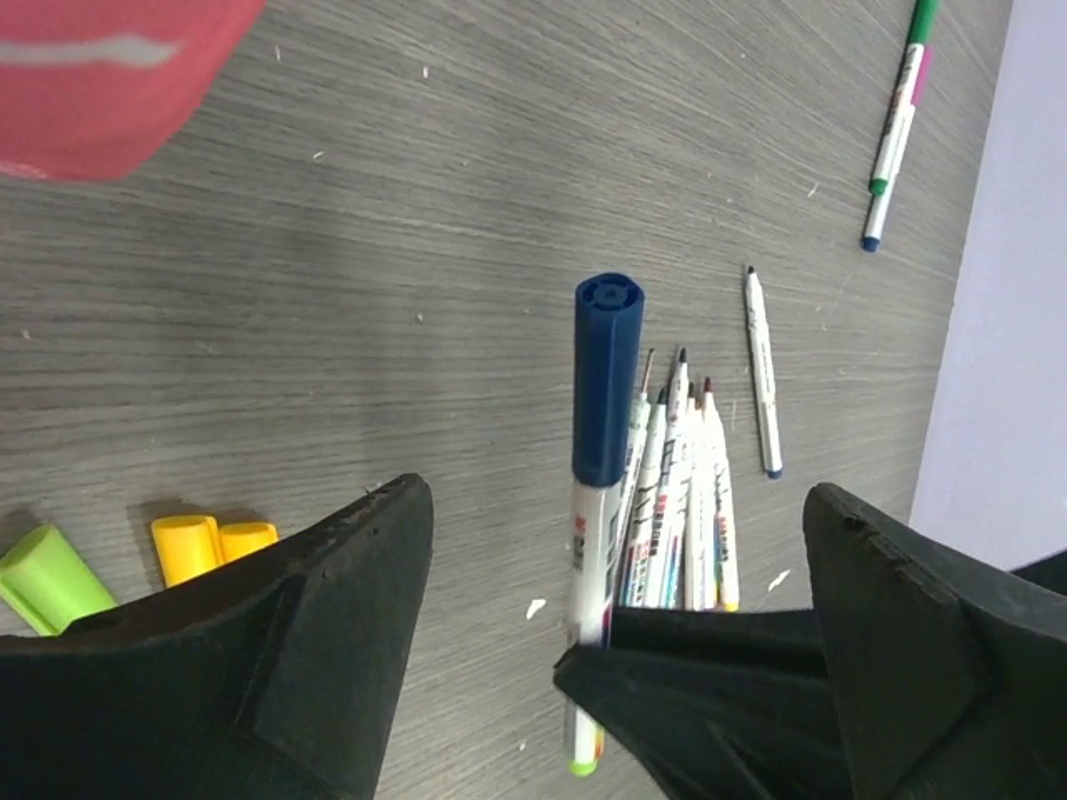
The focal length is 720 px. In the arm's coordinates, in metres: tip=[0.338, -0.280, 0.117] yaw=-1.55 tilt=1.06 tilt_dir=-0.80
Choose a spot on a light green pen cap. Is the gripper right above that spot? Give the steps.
Light green pen cap: pixel (45, 582)
Going straight down, the gripper lands at: (611, 490)
Offset right in the picture: about -0.076 m
Offset up in the picture: about -0.018 m
Picture right, in the arm's axes = (cos(yaw), sin(yaw)) = (cos(-1.55), sin(-1.55)) = (0.021, -1.000)
Picture up, in the arm's axes = (-sin(yaw), cos(yaw)) = (1.000, 0.021)
Move = offset right * picture right + offset up * picture up = -0.076 * (0.021, -1.000) + (-0.018) * (1.000, 0.021) = (-0.020, 0.076) m
Target = tip + move = (0.338, -0.280) + (-0.020, 0.076) = (0.318, -0.204) m
Distance to move = sqrt((-0.020)^2 + 0.076^2) = 0.079 m
Lined up (within 0.02 m)? 0.079 >= 0.02, so no
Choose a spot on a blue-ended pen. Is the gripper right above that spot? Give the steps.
Blue-ended pen: pixel (609, 300)
Going straight down, the gripper lands at: (611, 490)
Offset right in the picture: about -0.012 m
Offset up in the picture: about 0.040 m
Picture right, in the arm's axes = (cos(yaw), sin(yaw)) = (cos(-1.55), sin(-1.55)) = (0.021, -1.000)
Picture up, in the arm's axes = (-sin(yaw), cos(yaw)) = (1.000, 0.021)
Move = offset right * picture right + offset up * picture up = -0.012 * (0.021, -1.000) + 0.040 * (1.000, 0.021) = (0.040, 0.013) m
Target = tip + move = (0.338, -0.280) + (0.040, 0.013) = (0.378, -0.267) m
Distance to move = sqrt(0.040^2 + 0.013^2) = 0.042 m
Lined up (within 0.02 m)? 0.042 >= 0.02, so no
